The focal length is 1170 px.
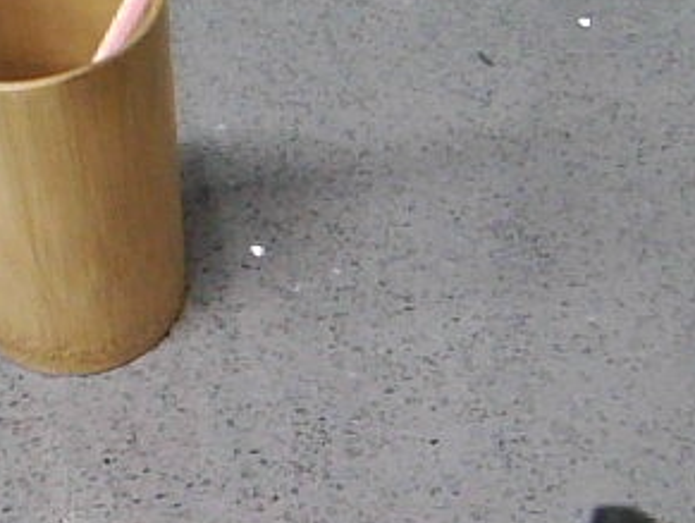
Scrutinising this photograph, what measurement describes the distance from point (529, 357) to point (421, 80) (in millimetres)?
156

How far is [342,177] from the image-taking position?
480mm

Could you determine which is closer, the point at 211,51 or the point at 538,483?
the point at 538,483

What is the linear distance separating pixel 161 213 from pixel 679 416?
186 mm

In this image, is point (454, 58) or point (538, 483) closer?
point (538, 483)

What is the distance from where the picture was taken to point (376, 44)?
1.778 feet

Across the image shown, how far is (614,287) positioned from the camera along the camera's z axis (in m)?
0.45

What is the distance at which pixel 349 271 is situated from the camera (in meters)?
0.45

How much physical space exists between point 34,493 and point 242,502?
0.220 feet

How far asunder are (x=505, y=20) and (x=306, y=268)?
0.601 ft

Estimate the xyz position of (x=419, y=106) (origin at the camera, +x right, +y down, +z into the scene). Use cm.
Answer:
(3.0, -6.7, 51.3)

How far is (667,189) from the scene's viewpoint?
1.591 feet

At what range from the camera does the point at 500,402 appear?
40.7 cm

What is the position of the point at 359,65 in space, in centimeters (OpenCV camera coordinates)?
(0.5, -8.7, 53.0)

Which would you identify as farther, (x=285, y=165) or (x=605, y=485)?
(x=285, y=165)

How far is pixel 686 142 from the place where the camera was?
50.5cm

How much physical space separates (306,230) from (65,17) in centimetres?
12.9

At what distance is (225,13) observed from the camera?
55.2 centimetres

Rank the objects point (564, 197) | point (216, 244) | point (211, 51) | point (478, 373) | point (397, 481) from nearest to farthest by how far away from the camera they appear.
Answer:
point (397, 481), point (478, 373), point (216, 244), point (564, 197), point (211, 51)

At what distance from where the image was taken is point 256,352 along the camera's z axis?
414 millimetres

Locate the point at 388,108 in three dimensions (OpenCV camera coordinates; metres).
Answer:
(0.017, -0.065, 0.511)

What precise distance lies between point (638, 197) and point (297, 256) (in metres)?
0.14

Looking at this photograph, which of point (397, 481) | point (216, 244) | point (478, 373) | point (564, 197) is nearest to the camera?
point (397, 481)
